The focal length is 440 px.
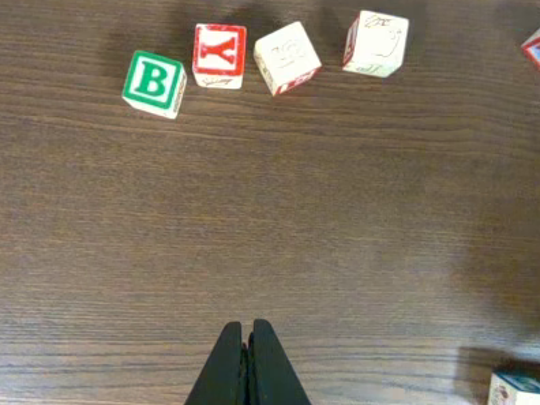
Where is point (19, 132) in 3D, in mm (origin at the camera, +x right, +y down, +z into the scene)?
(-164, -46, 281)

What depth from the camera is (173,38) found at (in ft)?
0.947

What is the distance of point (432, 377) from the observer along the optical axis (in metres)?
0.305

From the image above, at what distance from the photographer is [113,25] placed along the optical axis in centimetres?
28.5

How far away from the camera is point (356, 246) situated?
0.300m

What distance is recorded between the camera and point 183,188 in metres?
0.290

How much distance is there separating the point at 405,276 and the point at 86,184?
220 millimetres

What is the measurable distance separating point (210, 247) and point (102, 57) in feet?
0.473

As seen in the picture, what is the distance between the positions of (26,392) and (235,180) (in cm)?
19.3

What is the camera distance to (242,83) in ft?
0.959

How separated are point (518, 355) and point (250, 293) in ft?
0.619

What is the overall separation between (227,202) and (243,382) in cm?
21.7

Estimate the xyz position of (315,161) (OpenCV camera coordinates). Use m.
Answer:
(0.030, -0.027, 0.297)

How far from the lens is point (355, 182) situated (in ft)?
0.983

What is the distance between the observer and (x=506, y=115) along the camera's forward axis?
30.8cm

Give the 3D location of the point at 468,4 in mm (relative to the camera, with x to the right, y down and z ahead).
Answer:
(137, -137, 305)

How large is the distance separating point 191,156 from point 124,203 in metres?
0.054

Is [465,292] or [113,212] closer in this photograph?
[113,212]

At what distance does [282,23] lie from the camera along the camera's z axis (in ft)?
0.966

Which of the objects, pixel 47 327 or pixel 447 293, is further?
pixel 447 293

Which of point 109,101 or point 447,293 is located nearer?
point 109,101
